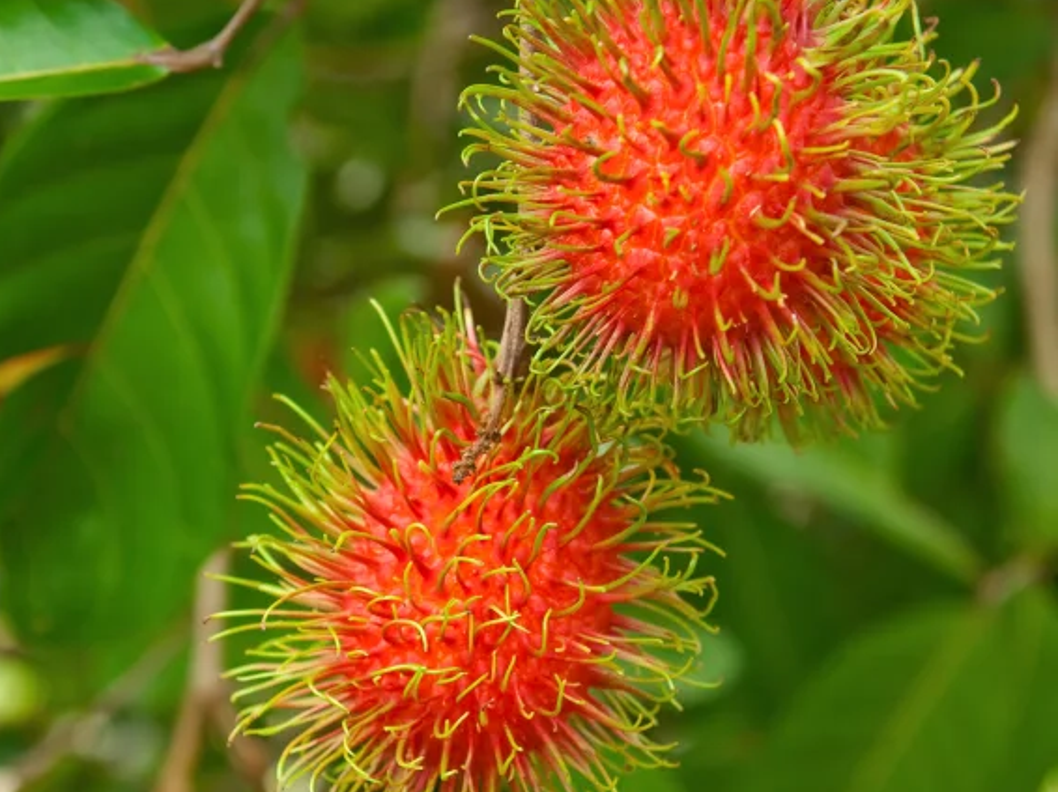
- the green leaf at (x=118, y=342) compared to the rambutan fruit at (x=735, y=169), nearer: the rambutan fruit
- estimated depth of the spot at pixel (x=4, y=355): 43.9 centimetres
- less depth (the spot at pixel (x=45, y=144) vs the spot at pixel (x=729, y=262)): the spot at pixel (x=729, y=262)
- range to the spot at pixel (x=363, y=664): 34.9 centimetres
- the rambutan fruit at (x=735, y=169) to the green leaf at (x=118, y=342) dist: 15.0 centimetres
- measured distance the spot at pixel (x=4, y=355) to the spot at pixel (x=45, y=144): 3.5 centimetres
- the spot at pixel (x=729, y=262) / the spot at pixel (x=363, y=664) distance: 6.8 centimetres
